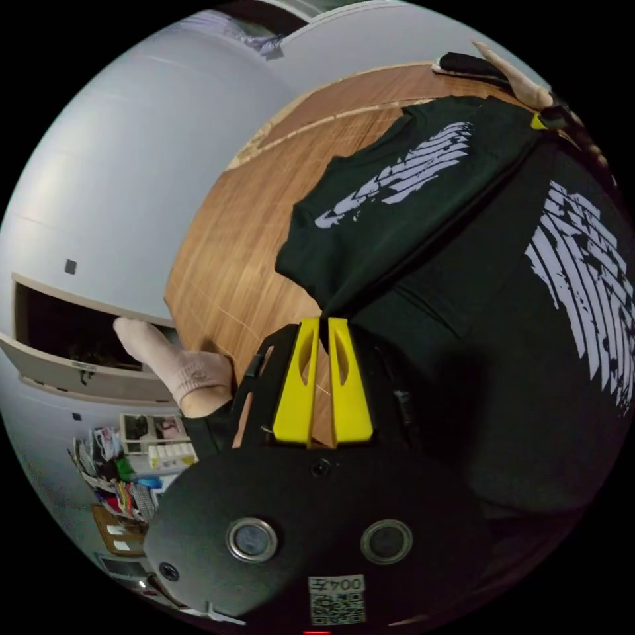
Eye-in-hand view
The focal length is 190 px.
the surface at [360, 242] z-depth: 23 cm
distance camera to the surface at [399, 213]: 20 cm
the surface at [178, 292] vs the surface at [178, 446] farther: the surface at [178, 446]
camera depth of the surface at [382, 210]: 22 cm
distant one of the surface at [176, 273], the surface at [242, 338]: the surface at [176, 273]
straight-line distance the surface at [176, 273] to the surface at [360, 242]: 102 cm
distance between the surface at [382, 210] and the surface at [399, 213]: 3 cm
